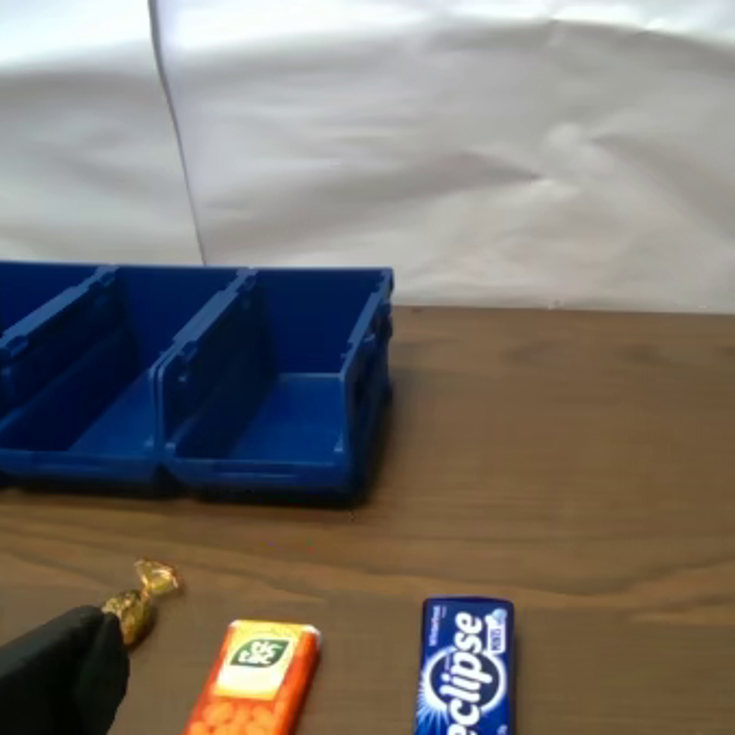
Input: To get the tool pointing straight at the blue box located at (465, 716), which way do I go and by how much?
[1] right: 0.1 cm / up: 14.5 cm [2] right: 0.1 cm / down: 14.5 cm
Output: [2]
Input: What's the remaining forward stroke to the blue box located at (465, 716)?
[1] 2.7 cm [2] 9.4 cm [3] 17.5 cm [4] 5.1 cm
Output: [2]
